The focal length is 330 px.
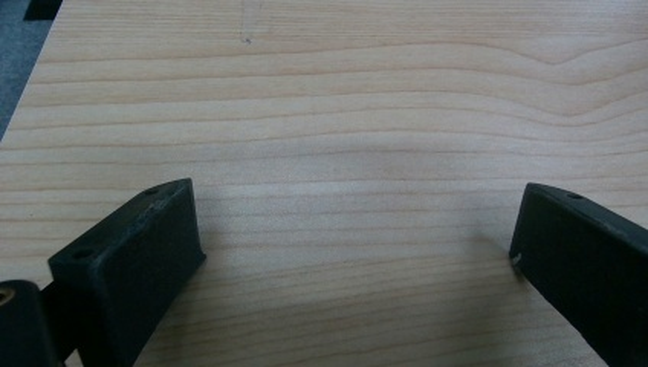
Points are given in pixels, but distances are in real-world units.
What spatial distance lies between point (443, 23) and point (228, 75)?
9.2 cm

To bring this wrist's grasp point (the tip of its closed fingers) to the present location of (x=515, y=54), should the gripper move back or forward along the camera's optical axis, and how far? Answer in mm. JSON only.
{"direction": "forward", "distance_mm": 19}

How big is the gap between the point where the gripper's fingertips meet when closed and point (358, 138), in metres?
0.02

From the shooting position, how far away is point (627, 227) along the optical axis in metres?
0.06

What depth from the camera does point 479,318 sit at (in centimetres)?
9.2

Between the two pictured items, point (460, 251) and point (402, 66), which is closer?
point (460, 251)

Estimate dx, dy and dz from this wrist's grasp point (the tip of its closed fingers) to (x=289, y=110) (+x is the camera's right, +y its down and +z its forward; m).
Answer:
(-0.022, -0.034, 0.007)

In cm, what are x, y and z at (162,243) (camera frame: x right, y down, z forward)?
(-3.5, 1.3, 7.1)

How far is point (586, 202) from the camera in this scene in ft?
0.24

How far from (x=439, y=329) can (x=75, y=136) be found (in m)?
0.13

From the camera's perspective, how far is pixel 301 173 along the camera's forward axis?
0.11 meters

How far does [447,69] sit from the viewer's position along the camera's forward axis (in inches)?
5.06

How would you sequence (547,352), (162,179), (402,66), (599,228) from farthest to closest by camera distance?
1. (402,66)
2. (162,179)
3. (547,352)
4. (599,228)

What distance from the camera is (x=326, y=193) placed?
0.11 meters

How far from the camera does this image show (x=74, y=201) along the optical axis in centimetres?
10.5

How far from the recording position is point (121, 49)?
131 mm

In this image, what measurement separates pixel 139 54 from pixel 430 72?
0.374 ft

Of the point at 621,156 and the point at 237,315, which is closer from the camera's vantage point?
the point at 237,315

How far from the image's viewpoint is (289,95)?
0.12m

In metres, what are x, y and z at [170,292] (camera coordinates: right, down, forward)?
(-0.035, 0.025, 0.075)

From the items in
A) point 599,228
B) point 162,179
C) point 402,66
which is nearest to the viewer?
point 599,228

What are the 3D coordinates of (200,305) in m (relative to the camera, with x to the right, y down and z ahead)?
(-0.035, 0.034, 0.093)

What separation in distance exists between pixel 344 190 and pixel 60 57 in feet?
0.41

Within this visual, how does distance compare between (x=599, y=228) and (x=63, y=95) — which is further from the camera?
(x=63, y=95)

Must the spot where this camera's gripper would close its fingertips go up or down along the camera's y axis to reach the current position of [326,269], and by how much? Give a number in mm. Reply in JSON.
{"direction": "down", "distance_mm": 18}

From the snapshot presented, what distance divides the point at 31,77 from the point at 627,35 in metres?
0.24

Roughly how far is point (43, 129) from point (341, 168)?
106mm
